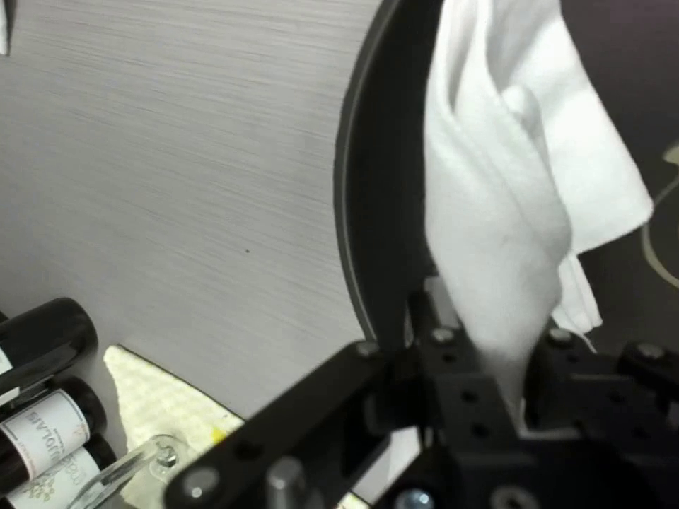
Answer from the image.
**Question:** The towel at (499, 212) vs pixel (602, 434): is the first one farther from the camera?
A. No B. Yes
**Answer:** B. Yes

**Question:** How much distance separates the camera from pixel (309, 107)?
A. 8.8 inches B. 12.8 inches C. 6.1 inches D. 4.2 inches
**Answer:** B. 12.8 inches

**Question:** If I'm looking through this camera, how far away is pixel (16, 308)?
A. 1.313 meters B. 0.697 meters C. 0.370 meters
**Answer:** B. 0.697 meters

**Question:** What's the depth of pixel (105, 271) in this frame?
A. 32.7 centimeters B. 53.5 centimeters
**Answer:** B. 53.5 centimeters

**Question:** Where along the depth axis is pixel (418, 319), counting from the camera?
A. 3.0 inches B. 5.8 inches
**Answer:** B. 5.8 inches

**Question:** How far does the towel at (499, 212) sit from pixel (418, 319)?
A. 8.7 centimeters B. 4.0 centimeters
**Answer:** B. 4.0 centimeters

